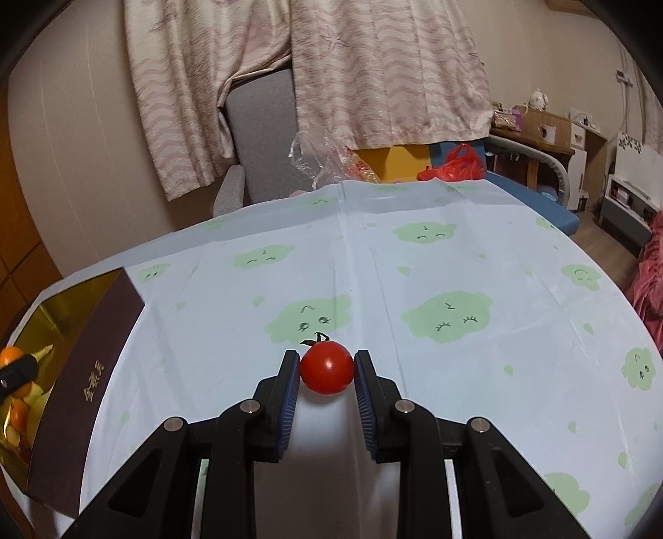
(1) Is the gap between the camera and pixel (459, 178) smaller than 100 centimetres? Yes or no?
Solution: yes
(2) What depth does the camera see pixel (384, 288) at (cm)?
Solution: about 20.4 centimetres
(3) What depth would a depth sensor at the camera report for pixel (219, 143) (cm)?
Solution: about 80.5 centimetres
